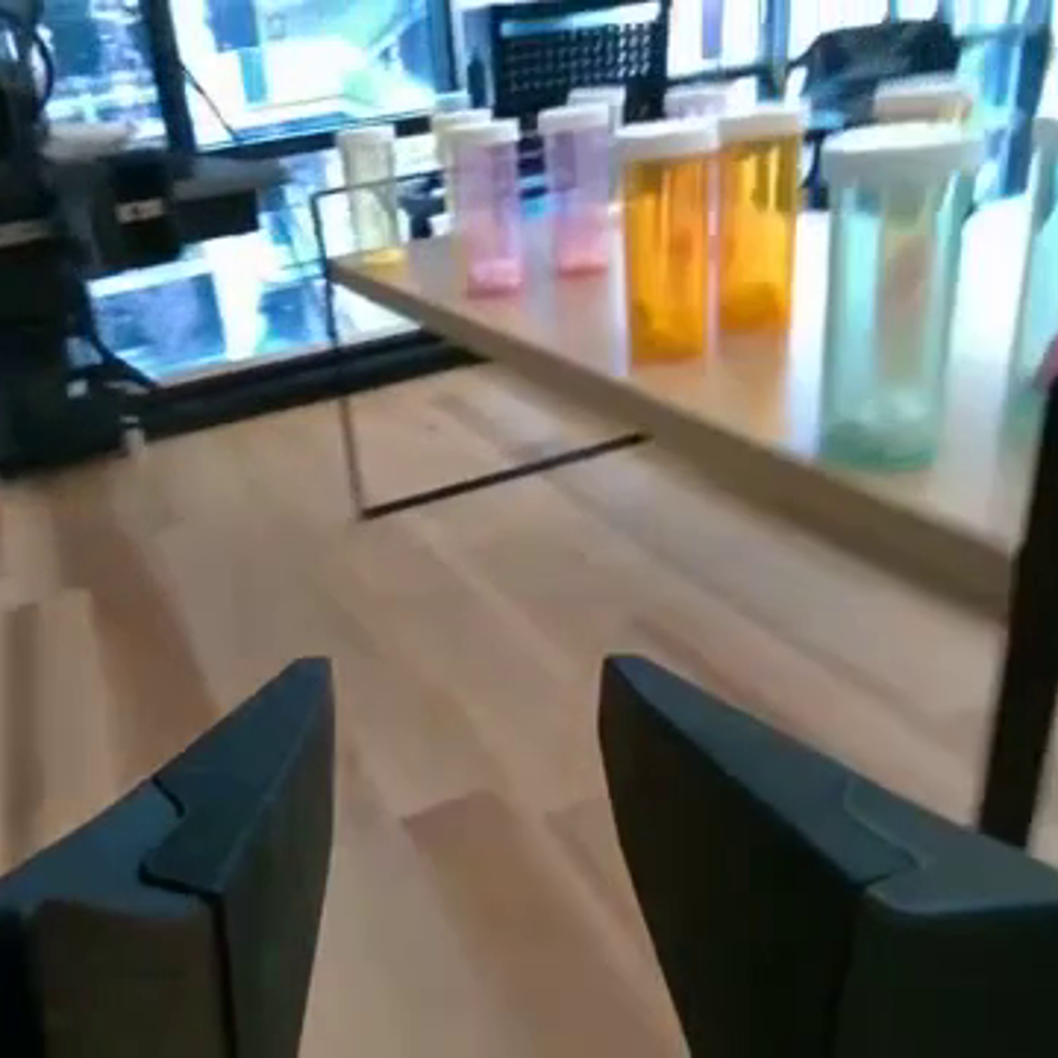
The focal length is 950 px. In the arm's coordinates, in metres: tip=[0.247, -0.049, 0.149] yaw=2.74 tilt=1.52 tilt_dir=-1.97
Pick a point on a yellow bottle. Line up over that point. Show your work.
Yellow bottle: pixel (671, 148)
Where the gripper would land: below the picture
Gap right in the picture ≈ 0.067 m
Gap up in the picture ≈ 0.165 m
Picture right, in the arm's axes = (cos(yaw), sin(yaw)) = (cos(2.74), sin(2.74)) = (-0.920, 0.391)
Picture up, in the arm's axes = (-sin(yaw), cos(yaw)) = (-0.391, -0.920)
Move = gap right * picture right + gap up * picture up = 0.067 * (-0.920, 0.391) + 0.165 * (-0.391, -0.920) = (-0.126, -0.126) m
Goal = tip + move = (0.247, -0.049) + (-0.126, -0.126) = (0.121, -0.175) m
Length of the move = sqrt((-0.126)^2 + (-0.126)^2) = 0.178 m
Lined up to begin with (within 0.02 m)? 0.178 >= 0.02, so no
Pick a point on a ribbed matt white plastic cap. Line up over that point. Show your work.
Ribbed matt white plastic cap: pixel (586, 116)
Where the gripper would land: below the picture
Gap right in the picture ≈ 0.069 m
Gap up in the picture ≈ 0.289 m
Picture right, in the arm's axes = (cos(yaw), sin(yaw)) = (cos(2.74), sin(2.74)) = (-0.920, 0.391)
Picture up, in the arm's axes = (-sin(yaw), cos(yaw)) = (-0.391, -0.920)
Move = gap right * picture right + gap up * picture up = 0.069 * (-0.920, 0.391) + 0.289 * (-0.391, -0.920) = (-0.176, -0.239) m
Goal = tip + move = (0.247, -0.049) + (-0.176, -0.239) = (0.071, -0.288) m
Length of the move = sqrt((-0.176)^2 + (-0.239)^2) = 0.297 m
Lined up to begin with (within 0.02 m)? 0.297 >= 0.02, so no
